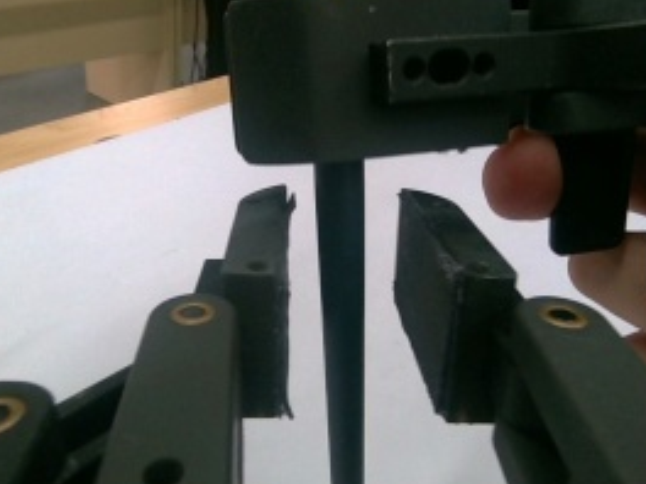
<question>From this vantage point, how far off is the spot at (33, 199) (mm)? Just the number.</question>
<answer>339</answer>
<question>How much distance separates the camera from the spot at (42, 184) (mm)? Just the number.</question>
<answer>355</answer>
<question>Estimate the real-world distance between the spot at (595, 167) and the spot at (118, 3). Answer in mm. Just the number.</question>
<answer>1790</answer>
